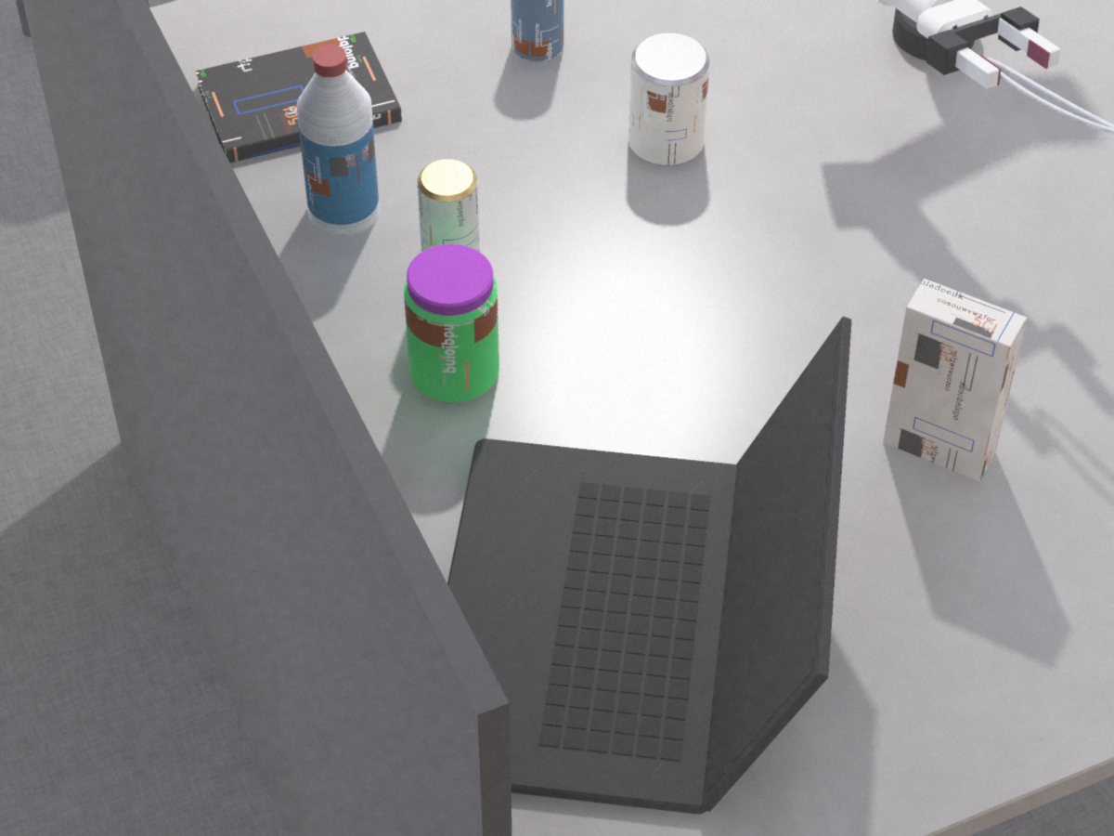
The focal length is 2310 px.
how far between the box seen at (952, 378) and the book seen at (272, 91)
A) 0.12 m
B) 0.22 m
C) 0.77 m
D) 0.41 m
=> C
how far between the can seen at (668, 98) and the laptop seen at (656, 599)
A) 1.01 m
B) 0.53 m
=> B
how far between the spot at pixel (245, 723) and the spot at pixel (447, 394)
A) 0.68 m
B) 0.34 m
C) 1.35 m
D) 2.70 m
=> A
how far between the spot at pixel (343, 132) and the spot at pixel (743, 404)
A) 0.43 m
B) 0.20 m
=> A
